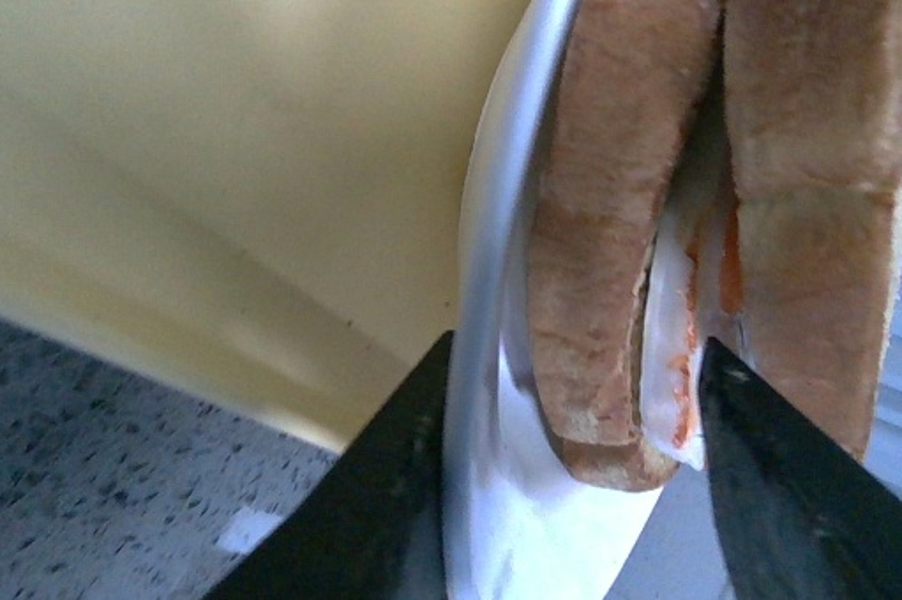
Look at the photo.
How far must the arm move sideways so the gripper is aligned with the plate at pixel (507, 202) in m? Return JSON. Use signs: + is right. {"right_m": -0.009}
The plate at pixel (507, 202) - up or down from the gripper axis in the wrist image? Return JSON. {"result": "up"}
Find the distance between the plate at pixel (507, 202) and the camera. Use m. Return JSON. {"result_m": 0.076}
